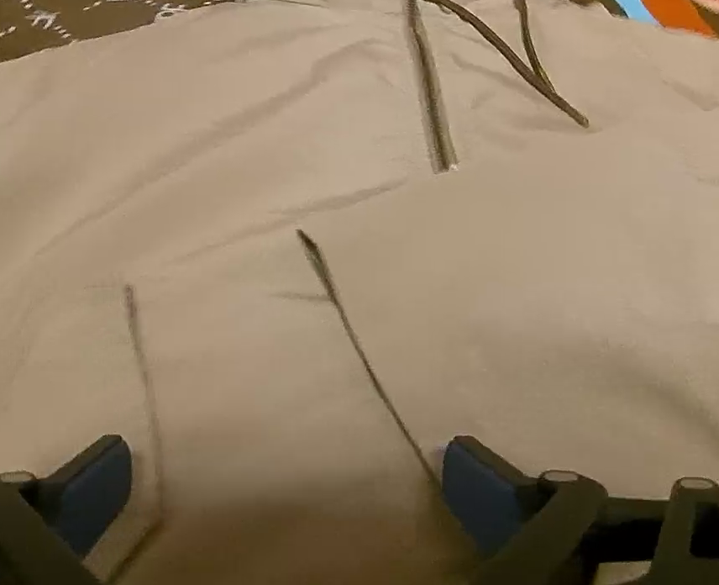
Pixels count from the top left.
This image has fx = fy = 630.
closest to lens, point x=182, y=1 or point x=694, y=67:
Point x=694, y=67
farther-by point x=109, y=242 vs point x=529, y=466:
0.049m
point x=651, y=358 / point x=54, y=358 distance:
0.203m
distance between point x=694, y=67 and point x=65, y=381:
0.404m
